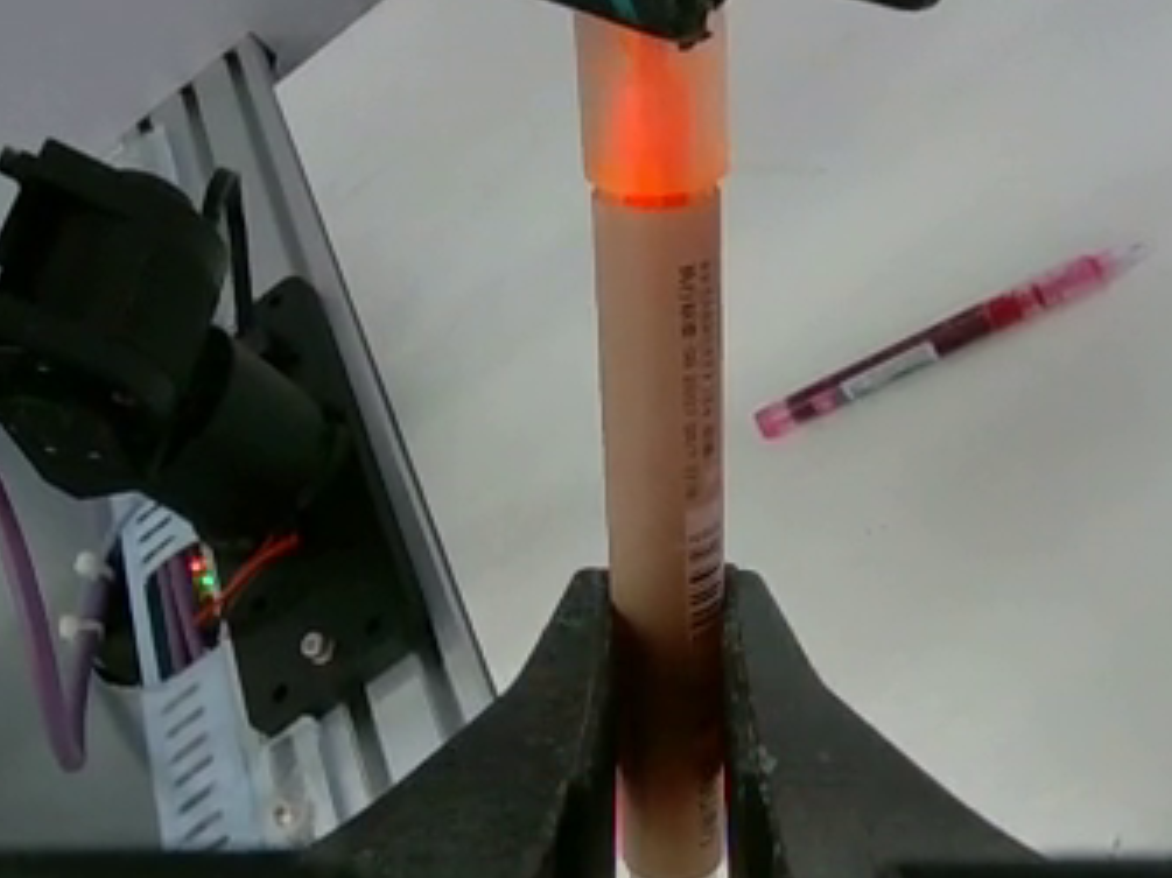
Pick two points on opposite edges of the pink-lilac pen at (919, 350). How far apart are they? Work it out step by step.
Actual size ≈ 12.4 cm
Edges: (757, 425), (1142, 249)
Size in the image = √((1142 - 757)² + (425 - 249)²) = 423 px
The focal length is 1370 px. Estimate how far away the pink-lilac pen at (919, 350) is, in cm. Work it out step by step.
Depth = focal length × actual size / size in the image = 1370 × 12.4 / 423 = 40.2 cm
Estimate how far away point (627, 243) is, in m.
0.113
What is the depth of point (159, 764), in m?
0.476
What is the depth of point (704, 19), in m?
0.088
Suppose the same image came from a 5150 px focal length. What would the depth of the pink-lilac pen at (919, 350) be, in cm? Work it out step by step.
Depth = focal length × actual size / size in the image = 5150 × 12.4 / 423 = 151.0 cm
